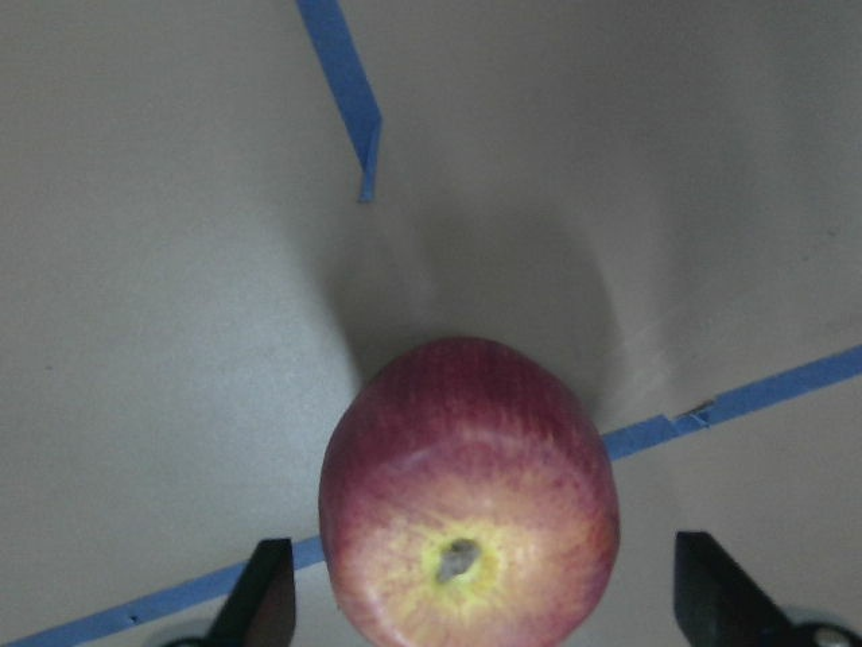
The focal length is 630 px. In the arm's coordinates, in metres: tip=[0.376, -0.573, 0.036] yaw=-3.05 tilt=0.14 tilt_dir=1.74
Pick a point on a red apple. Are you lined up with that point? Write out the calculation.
Red apple: pixel (472, 512)
Spot straight below the gripper: (479, 549)
Error right in the image: about -0.004 m
Error up in the image: about 0.025 m
Image right, in the arm's axes = (cos(yaw), sin(yaw)) = (cos(-3.05), sin(-3.05)) = (-0.996, -0.091)
Image up, in the arm's axes = (-sin(yaw), cos(yaw)) = (0.091, -0.996)
Move = error right * image right + error up * image up = -0.004 * (-0.996, -0.091) + 0.025 * (0.091, -0.996) = (0.006, -0.025) m
Target = tip + move = (0.376, -0.573) + (0.006, -0.025) = (0.382, -0.598) m
Distance to move = sqrt(0.006^2 + (-0.025)^2) = 0.026 m
Lined up (within 0.02 m)? 0.026 >= 0.02, so no
